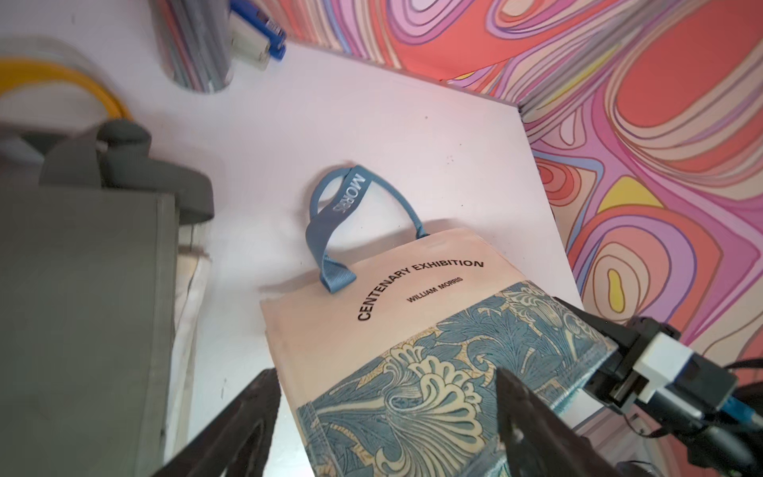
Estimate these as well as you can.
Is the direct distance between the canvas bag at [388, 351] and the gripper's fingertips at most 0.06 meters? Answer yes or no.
no
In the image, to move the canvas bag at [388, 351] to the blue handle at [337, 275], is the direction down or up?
up
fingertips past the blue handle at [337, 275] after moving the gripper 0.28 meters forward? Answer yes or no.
yes
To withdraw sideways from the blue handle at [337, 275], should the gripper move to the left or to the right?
right
